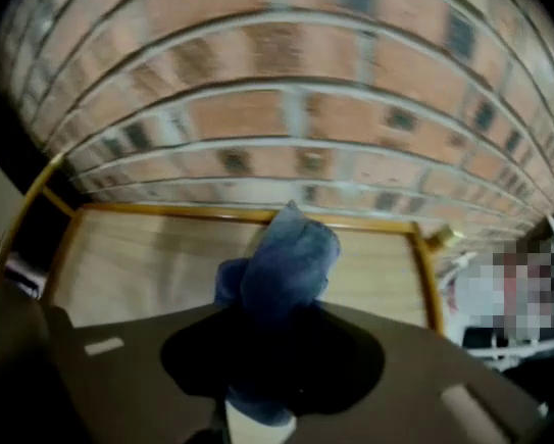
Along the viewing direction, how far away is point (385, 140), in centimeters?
Roughly 14.6 centimeters
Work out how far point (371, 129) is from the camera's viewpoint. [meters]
Roughly 0.139 meters
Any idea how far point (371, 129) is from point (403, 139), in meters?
Roughly 0.045 meters
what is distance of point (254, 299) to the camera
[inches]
Roughly 3.3 inches
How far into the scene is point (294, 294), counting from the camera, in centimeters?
Roughly 8.4 centimeters
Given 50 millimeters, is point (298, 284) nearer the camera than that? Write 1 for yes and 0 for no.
0
